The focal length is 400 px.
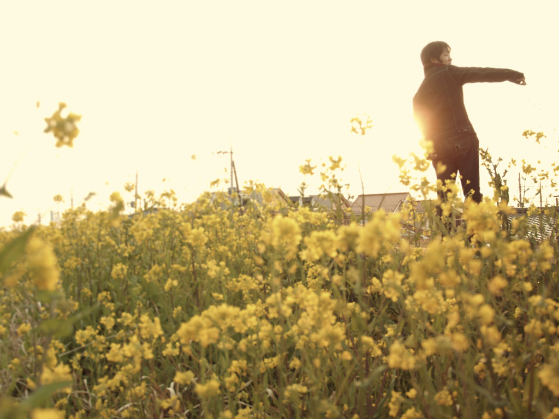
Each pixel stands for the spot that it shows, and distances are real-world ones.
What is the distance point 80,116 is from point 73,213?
340 centimetres

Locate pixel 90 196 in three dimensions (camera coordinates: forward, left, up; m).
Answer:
(0.82, 0.39, 0.03)

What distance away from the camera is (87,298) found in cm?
267

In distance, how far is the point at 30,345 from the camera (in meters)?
2.21

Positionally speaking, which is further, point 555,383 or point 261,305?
point 261,305

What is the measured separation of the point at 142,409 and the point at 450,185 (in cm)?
180

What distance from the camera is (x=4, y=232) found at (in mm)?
4137

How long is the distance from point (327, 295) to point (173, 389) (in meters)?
1.03

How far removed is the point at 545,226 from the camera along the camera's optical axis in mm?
3252

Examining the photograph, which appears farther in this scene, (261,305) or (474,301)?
(261,305)

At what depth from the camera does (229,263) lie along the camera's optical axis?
8.66ft

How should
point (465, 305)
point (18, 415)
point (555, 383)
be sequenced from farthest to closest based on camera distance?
point (465, 305)
point (555, 383)
point (18, 415)

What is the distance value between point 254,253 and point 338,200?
0.87 metres

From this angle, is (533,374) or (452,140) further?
(452,140)

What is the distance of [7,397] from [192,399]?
77 cm

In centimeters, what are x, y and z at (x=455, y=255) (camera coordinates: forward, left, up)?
(172, -76, -20)

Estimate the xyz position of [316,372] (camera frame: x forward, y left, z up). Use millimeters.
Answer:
(1467, -136, -602)

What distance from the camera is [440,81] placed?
3936 mm

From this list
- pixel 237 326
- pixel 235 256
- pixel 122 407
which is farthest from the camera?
pixel 235 256

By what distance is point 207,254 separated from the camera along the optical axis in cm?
263

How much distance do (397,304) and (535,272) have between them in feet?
2.77

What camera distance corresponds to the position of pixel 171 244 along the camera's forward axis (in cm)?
293

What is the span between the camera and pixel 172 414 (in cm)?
149
